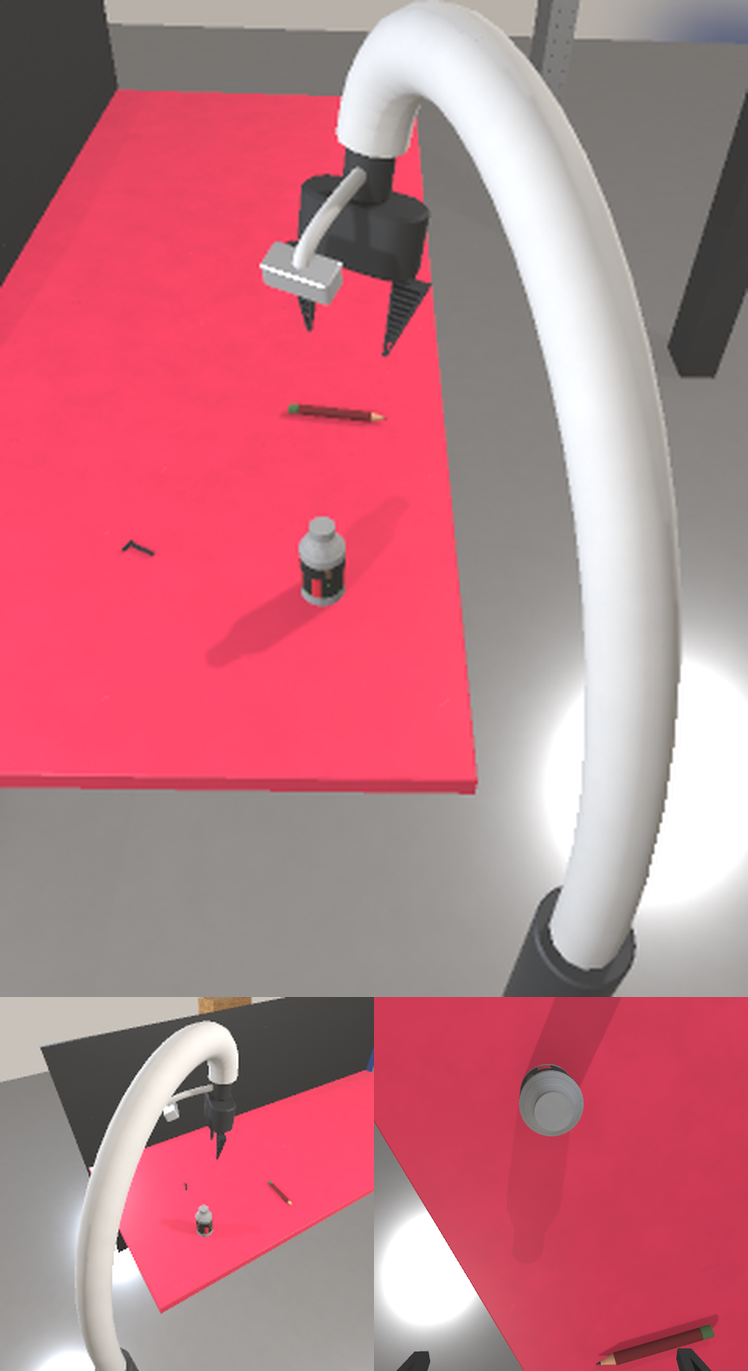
Q: How much distance separates the camera from point (463, 998)?
A: 16.6 inches
Q: How much distance separates the camera from the bottle at (550, 1100)?
A: 13.7 inches
Q: How much distance separates the camera from the marker at (658, 1346)?
A: 21.7 inches
Q: How much distance separates the camera from point (485, 1162)?
A: 18.7 inches
Q: How much distance separates the camera from point (378, 1242)?
A: 47.0 inches
